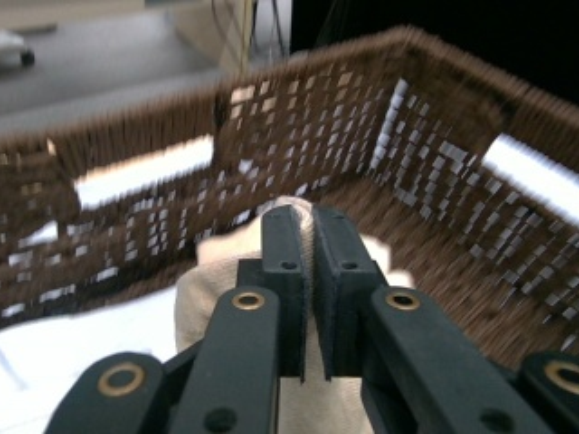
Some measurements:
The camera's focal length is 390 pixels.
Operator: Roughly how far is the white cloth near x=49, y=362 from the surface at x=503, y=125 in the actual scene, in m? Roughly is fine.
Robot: Approximately 0.28m.
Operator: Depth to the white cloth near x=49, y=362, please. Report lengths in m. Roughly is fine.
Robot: 0.19m or so.
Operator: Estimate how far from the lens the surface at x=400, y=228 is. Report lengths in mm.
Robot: Roughly 301mm.
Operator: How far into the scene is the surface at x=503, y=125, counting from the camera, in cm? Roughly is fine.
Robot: Depth: 24cm.
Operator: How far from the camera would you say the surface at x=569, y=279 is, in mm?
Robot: 244mm, roughly.
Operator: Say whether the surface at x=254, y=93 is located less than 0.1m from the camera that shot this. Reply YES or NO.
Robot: NO
